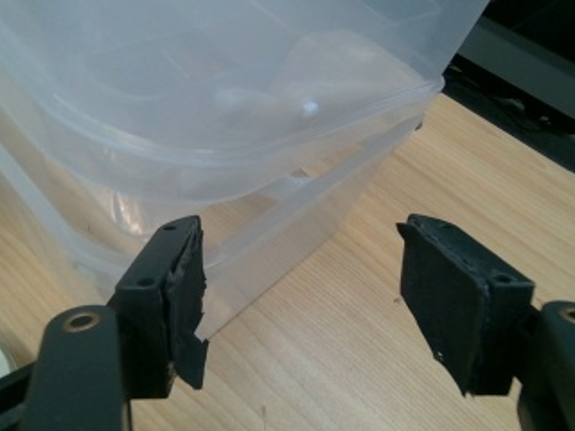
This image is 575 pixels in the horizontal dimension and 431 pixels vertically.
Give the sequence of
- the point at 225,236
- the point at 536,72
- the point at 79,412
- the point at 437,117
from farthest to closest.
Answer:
the point at 536,72, the point at 437,117, the point at 225,236, the point at 79,412

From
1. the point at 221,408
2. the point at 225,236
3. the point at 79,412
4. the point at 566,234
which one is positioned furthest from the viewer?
the point at 566,234

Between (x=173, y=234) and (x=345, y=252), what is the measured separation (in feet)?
0.60

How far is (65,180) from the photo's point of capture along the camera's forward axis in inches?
9.23

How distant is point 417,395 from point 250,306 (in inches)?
4.03

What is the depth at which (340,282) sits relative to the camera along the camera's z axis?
0.800ft

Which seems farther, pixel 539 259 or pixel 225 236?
pixel 539 259

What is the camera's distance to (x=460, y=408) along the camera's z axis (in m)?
0.21

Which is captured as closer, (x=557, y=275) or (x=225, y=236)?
(x=225, y=236)

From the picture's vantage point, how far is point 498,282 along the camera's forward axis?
6.9cm

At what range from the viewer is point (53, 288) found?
0.637 feet

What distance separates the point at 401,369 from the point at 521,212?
0.655 ft

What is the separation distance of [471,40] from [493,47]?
0.08m

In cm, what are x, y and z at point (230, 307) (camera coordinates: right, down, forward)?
(-3.0, 4.8, 20.2)

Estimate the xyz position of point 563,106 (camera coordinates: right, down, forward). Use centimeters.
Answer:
(98.6, -39.0, 143.4)

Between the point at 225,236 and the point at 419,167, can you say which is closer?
the point at 225,236

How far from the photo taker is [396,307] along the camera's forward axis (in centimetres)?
24.4

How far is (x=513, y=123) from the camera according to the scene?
5.933ft

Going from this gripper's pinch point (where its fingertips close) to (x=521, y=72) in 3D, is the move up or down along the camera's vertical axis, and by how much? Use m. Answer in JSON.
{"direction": "up", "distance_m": 0.527}

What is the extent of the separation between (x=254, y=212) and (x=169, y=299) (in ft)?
0.62

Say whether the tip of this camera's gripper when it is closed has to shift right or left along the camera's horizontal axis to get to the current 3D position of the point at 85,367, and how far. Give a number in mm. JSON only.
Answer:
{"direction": "left", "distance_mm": 32}

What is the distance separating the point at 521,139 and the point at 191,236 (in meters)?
1.97

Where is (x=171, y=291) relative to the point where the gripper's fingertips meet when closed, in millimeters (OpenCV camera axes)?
(-25, 7, -42)

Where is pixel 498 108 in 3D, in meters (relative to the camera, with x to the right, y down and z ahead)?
(0.980, -0.498, 1.852)

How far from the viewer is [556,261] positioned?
1.019ft

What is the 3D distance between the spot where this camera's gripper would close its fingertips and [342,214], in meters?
0.15

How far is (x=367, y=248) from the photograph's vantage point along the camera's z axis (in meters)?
0.27
